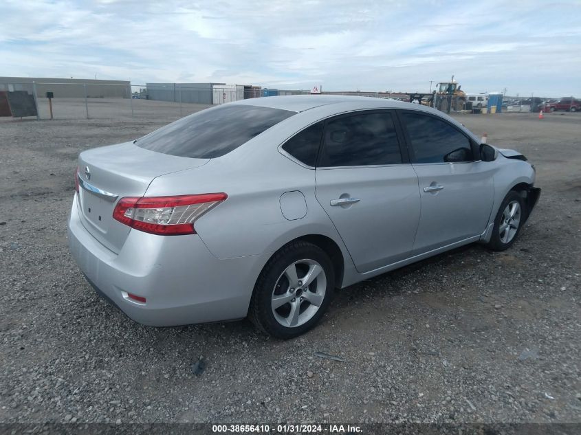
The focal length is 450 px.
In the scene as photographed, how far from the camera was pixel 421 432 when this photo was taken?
2.46m

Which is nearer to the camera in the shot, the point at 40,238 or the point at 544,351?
the point at 544,351

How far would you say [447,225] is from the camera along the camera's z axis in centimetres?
413

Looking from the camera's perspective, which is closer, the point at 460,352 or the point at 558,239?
the point at 460,352

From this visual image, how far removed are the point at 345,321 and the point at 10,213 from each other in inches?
192

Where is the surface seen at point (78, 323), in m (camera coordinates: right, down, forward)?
(-1.61, 0.80, 3.40)

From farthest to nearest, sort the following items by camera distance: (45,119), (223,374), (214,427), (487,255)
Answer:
(45,119) → (487,255) → (223,374) → (214,427)

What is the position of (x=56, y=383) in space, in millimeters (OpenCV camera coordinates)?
(-1442, 1019, 2758)

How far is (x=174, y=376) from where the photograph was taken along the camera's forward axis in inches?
113

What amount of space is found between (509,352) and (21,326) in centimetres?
356

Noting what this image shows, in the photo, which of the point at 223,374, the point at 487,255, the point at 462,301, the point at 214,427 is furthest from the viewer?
the point at 487,255

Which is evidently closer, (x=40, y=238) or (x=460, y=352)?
(x=460, y=352)

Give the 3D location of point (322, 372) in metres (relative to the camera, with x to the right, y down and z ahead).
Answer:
(0.21, 1.02, 2.93)

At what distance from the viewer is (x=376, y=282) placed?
425cm

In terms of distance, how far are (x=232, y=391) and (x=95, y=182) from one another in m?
1.63

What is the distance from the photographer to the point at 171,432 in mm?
2420

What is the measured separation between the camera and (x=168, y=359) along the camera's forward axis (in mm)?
3041

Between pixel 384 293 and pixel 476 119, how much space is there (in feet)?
100

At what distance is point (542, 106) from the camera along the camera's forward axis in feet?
151

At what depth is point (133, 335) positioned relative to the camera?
3285mm

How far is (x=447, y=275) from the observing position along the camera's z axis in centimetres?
445

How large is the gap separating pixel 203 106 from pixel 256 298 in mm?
35561

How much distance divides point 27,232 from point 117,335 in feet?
8.97
